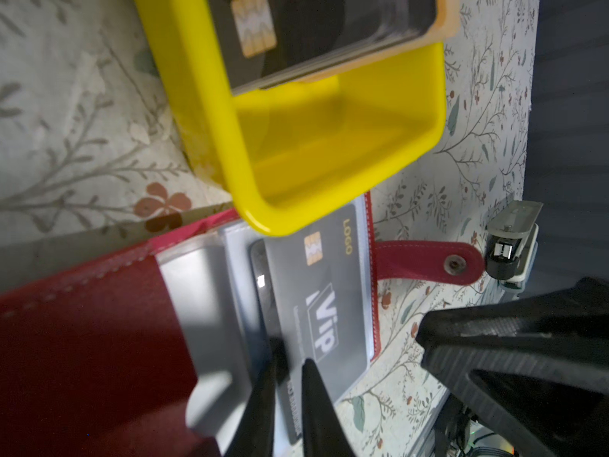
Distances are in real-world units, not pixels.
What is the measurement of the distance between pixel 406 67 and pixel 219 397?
127mm

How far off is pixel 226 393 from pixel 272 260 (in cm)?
4.4

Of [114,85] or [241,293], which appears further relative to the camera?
[241,293]

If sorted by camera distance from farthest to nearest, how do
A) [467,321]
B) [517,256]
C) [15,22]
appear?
[517,256] → [467,321] → [15,22]

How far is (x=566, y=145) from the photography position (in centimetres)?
44.4

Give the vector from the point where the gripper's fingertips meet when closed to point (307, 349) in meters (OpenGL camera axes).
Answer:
(0.008, 0.005, -0.012)

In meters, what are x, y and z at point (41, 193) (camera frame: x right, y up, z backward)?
(-0.060, 0.007, -0.054)

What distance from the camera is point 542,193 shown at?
0.48 metres

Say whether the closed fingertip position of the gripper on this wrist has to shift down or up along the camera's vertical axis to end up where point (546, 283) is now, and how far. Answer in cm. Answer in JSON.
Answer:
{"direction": "down", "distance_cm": 4.5}

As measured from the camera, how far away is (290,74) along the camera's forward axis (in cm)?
6.8

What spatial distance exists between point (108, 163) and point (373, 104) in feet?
0.32

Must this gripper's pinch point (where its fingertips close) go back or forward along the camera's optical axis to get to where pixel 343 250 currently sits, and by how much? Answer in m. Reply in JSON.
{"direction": "forward", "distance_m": 0.021}

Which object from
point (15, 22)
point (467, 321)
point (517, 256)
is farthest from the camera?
point (517, 256)

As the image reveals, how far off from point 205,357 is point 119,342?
0.084 ft

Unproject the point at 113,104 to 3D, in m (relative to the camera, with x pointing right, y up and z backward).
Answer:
(-0.049, 0.029, -0.062)

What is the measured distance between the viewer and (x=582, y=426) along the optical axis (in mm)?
107

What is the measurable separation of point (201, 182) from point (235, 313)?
0.04 metres

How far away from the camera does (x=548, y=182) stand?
470mm

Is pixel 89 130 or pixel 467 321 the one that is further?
pixel 467 321

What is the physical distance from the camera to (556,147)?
0.45m

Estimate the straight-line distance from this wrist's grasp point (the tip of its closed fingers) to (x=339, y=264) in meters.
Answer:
0.05

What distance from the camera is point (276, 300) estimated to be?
91 millimetres

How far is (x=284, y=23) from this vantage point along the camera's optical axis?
58mm

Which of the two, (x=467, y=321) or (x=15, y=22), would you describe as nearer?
(x=15, y=22)

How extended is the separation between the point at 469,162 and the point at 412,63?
0.20 m

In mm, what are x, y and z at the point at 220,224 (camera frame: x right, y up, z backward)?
(-27, 1, -79)

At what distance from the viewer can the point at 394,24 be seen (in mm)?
60
